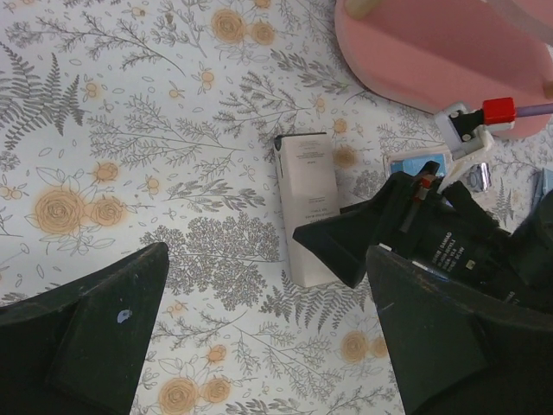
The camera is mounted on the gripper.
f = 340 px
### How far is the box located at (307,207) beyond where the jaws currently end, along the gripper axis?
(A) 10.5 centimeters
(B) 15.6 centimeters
B

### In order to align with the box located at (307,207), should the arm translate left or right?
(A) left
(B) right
B

